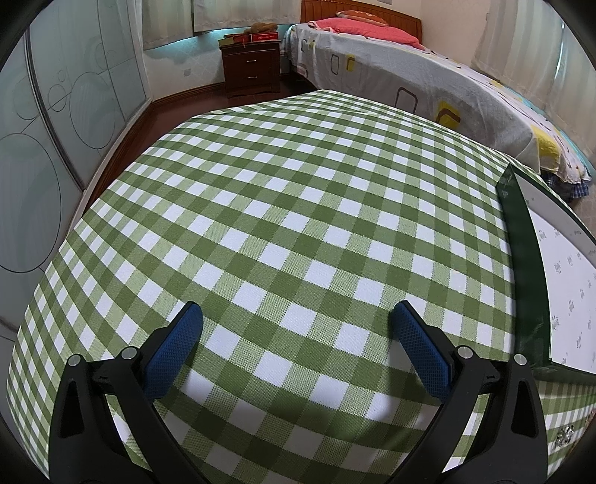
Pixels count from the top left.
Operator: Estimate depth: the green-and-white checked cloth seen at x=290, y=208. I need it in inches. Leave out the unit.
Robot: 6.1
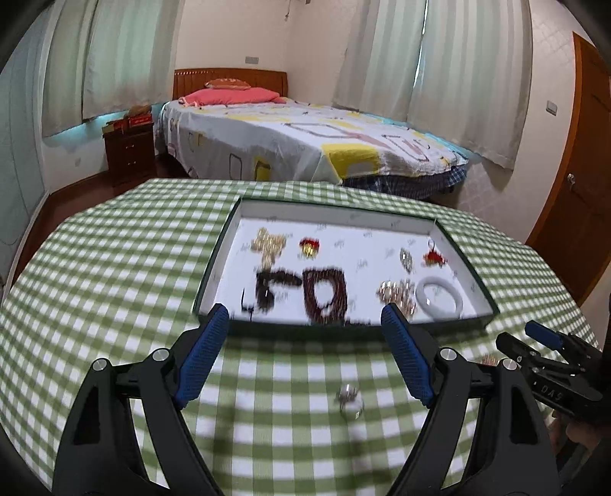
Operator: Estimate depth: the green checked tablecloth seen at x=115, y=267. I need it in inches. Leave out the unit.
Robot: 9.0
